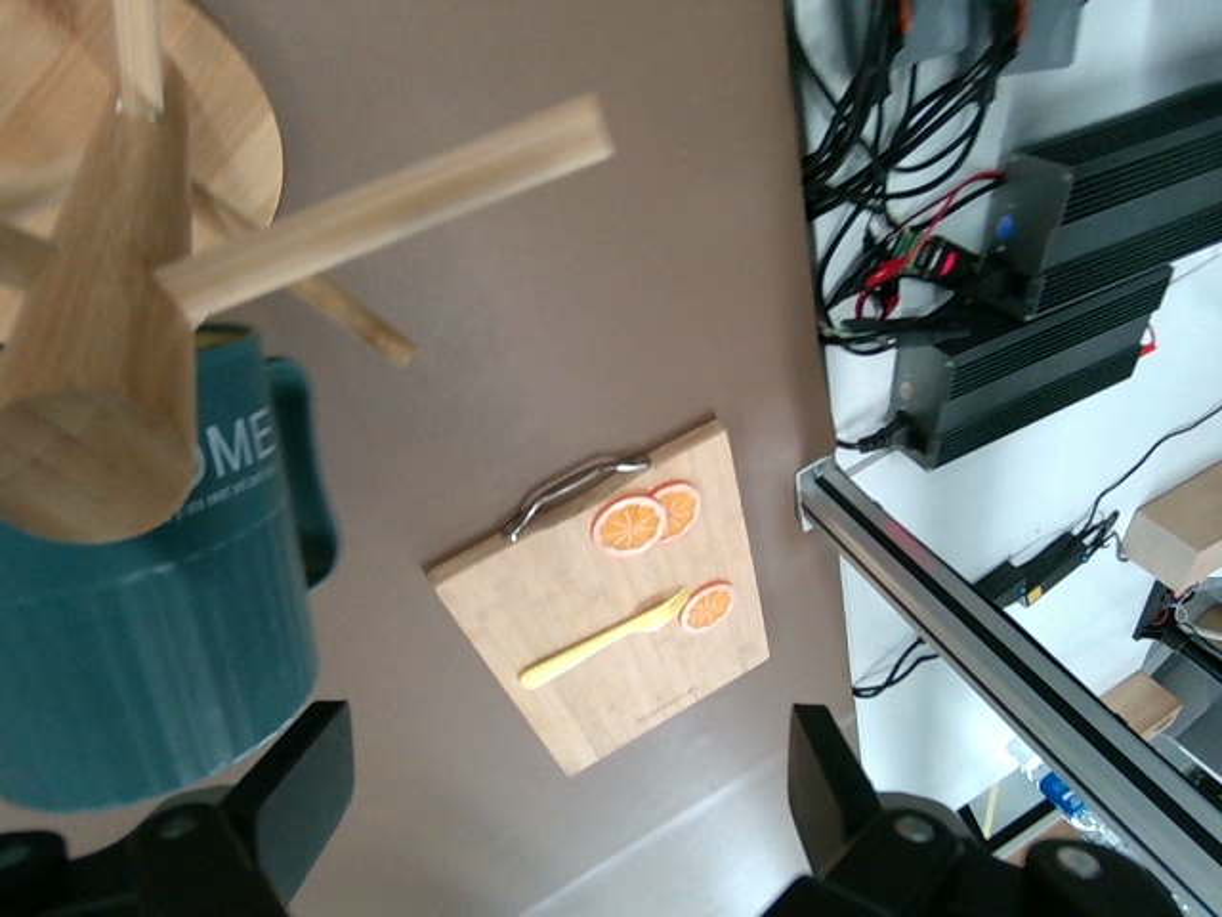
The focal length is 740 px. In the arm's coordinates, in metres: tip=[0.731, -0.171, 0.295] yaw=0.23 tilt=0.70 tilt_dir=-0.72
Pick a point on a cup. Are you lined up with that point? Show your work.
Cup: at (159, 654)
Going straight down, the gripper lands at: (338, 281)
Error right in the picture ~ -0.074 m
Error up in the picture ~ 0.026 m, after correcting for the viewing angle (in raw pixels, the point is below the landing spot)
Picture right, in the arm's axes = (cos(yaw), sin(yaw)) = (cos(0.23), sin(0.23)) = (0.974, 0.228)
Picture up, in the arm's axes = (-sin(yaw), cos(yaw)) = (-0.228, 0.974)
Move = error right * picture right + error up * picture up = -0.074 * (0.974, 0.228) + 0.026 * (-0.228, 0.974) = (-0.078, 0.008) m
New position = tip + move = (0.731, -0.171) + (-0.078, 0.008) = (0.653, -0.163) m
Distance to move = sqrt((-0.078)**2 + 0.008**2) = 0.078 m
Lined up (within 0.02 m)? 0.078 >= 0.02, so no
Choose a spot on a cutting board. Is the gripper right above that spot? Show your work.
Cutting board: at (531, 597)
Going straight down, the gripper lands at: (338, 281)
Error right in the picture ~ 0.079 m
Error up in the picture ~ -0.261 m
Picture right, in the arm's axes = (cos(yaw), sin(yaw)) = (cos(0.23), sin(0.23)) = (0.974, 0.228)
Picture up, in the arm's axes = (-sin(yaw), cos(yaw)) = (-0.228, 0.974)
Move = error right * picture right + error up * picture up = 0.079 * (0.974, 0.228) + (-0.261) * (-0.228, 0.974) = (0.136, -0.236) m
New position = tip + move = (0.731, -0.171) + (0.136, -0.236) = (0.867, -0.407) m
Distance to move = sqrt(0.136**2 + (-0.236)**2) = 0.272 m
Lined up (within 0.02 m)? 0.272 >= 0.02, so no
